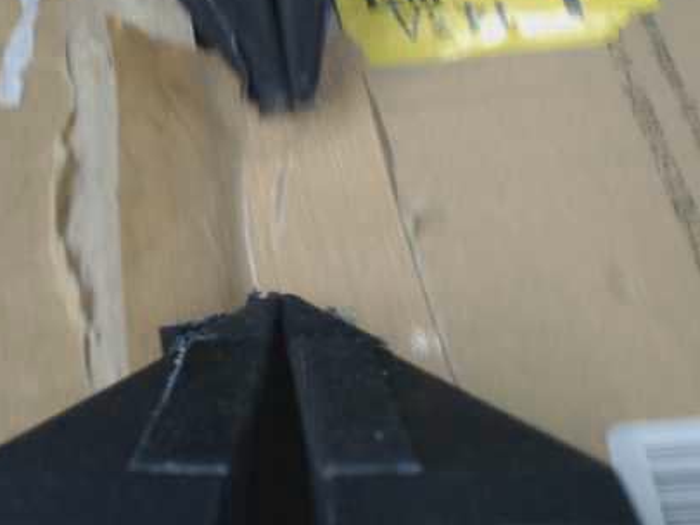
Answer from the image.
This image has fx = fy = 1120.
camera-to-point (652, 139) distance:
0.201 metres.
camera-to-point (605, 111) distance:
0.204 metres.
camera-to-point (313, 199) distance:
0.187 metres.
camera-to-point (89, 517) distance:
0.088 metres.
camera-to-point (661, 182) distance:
0.195 metres.
